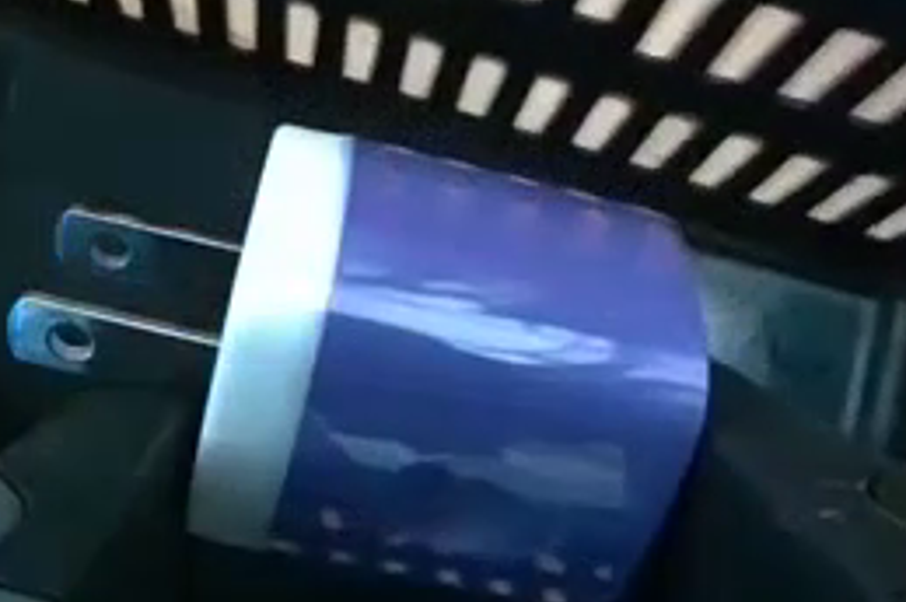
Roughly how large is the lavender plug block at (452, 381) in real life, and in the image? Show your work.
Actual span ≈ 3.4 cm
Edges: (227, 325), (695, 442)
Apparent span = sqrt((695 - 227)^2 + (442 - 325)^2) = 482 px
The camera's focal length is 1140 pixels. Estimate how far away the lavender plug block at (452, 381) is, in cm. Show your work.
Depth = focal length * actual span / apparent span = 1140 * 3.4 / 482 = 8.0 cm
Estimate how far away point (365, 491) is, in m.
0.082
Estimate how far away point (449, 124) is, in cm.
13.6
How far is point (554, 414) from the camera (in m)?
0.080
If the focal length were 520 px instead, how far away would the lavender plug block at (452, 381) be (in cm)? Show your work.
Depth = focal length * actual span / apparent span = 520 * 3.4 / 482 = 3.7 cm
